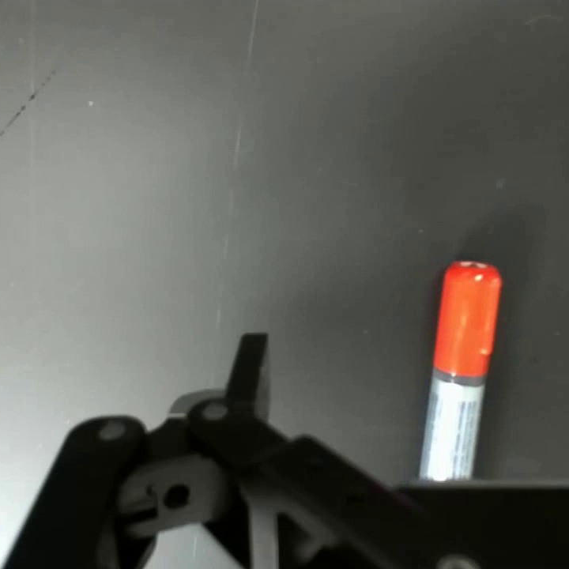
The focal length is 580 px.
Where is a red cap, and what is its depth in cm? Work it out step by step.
Location: (469, 301)
Endpoints: (460, 374), (475, 262)
Size in the image = √((475 - 460)² + (374 - 262)²) = 113 px
Actual size ≈ 3.7 cm
Depth = focal length · actual size / size in the image = 580 · 3.7 / 113 = 19.0 cm
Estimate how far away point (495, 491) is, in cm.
9.5
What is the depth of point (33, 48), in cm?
17.8
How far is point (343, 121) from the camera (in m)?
0.188
